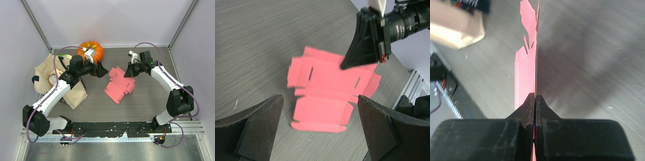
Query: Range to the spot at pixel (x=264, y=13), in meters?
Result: 0.435
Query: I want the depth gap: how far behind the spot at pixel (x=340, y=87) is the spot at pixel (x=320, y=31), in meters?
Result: 0.176
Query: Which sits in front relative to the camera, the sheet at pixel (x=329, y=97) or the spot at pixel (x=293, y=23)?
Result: sheet at pixel (x=329, y=97)
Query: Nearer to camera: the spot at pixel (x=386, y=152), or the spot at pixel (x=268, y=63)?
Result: spot at pixel (x=386, y=152)
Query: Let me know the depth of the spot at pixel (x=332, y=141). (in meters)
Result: 0.397
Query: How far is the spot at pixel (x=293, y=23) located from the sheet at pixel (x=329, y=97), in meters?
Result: 0.304
